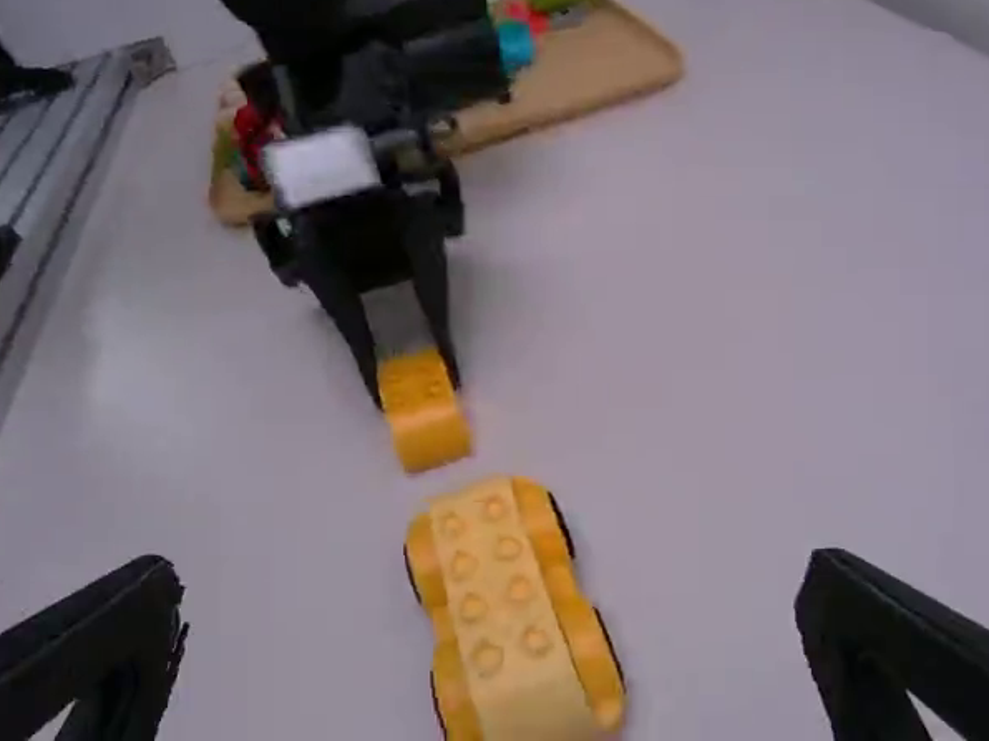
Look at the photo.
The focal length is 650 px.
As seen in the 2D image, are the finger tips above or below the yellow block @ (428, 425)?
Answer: below
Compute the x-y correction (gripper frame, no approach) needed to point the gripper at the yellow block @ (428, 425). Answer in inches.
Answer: left by 1.1; down by 3.3
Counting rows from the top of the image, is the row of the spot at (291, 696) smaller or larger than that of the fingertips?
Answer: larger
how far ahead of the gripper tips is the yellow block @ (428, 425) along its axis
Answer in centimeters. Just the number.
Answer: 17.5
